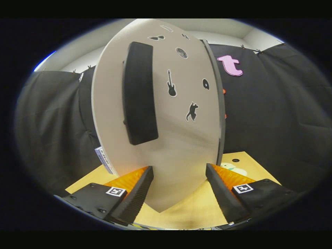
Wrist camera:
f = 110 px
1. How far would I have to move to get from the point at (113, 186) to the point at (239, 197) in a straight line in mm? Format: JSON
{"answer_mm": 111}
2. What is the depth value of the point at (112, 187) in mm? Format: JSON
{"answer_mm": 76}
3. How far away from the viewer does the point at (231, 115) sit in mm? Format: JSON
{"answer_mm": 763}
4. Guess how far the point at (239, 197) is from the lens. (in mm) Format: JSON
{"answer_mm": 54}
5. Would you say the point at (248, 92) lies more than 300 millimetres from where the camera is? Format: JSON
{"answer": true}
6. For this image, determine the depth of the point at (99, 189). (in mm) Format: JSON
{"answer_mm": 68}
